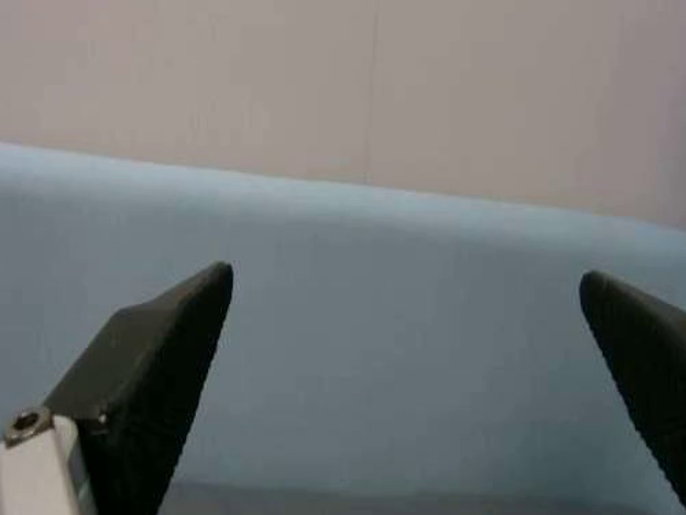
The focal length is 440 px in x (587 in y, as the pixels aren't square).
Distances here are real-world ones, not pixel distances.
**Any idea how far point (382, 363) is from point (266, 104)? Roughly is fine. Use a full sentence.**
From point (382, 363) to point (266, 104) it is 9 in.

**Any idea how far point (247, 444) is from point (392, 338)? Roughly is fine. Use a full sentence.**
From point (247, 444) to point (392, 338) it is 6 in.

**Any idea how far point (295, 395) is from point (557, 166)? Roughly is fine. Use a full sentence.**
From point (295, 395) to point (557, 166) it is 13 in.

